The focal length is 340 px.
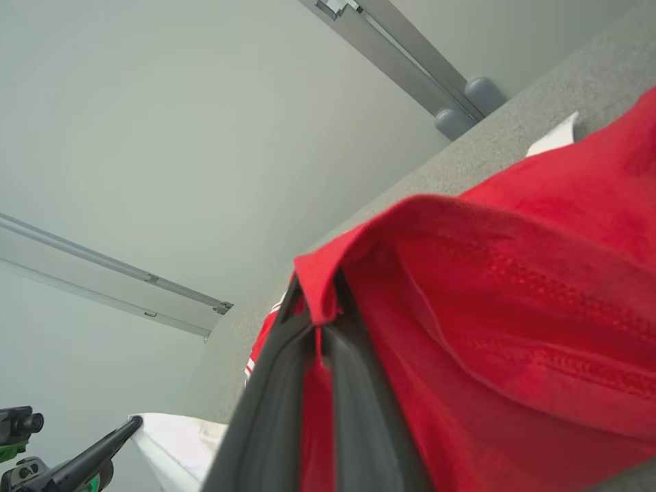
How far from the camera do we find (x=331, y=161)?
0.635 metres

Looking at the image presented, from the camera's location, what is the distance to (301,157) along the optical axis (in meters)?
0.631

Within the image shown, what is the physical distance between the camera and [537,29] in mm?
440

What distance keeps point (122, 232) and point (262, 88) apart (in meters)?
0.558

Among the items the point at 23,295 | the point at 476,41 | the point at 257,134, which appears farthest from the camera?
the point at 23,295

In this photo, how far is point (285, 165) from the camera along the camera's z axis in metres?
0.647

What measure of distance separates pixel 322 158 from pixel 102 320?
2.635 ft

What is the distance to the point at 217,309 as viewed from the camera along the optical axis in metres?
1.096

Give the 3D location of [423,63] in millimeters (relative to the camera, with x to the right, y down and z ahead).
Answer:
(138, -265, 491)

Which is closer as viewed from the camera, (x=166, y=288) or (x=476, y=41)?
(x=476, y=41)

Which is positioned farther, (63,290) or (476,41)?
(63,290)

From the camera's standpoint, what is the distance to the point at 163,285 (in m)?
1.002

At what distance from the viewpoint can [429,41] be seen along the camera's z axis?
1.536 feet

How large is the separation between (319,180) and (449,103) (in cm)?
26.2

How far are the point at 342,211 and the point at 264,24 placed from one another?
378mm

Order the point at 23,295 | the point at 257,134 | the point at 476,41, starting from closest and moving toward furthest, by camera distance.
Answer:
the point at 476,41 → the point at 257,134 → the point at 23,295

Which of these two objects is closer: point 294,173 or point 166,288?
point 294,173

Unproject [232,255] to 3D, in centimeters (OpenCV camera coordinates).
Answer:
(-24.9, 2.4, 87.3)

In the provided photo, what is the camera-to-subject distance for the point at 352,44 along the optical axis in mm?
476

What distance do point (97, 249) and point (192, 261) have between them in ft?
0.881

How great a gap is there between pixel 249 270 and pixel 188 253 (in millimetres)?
167

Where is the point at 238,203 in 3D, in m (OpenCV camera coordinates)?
(-0.195, -0.094, 0.732)

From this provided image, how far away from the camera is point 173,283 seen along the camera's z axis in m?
0.993
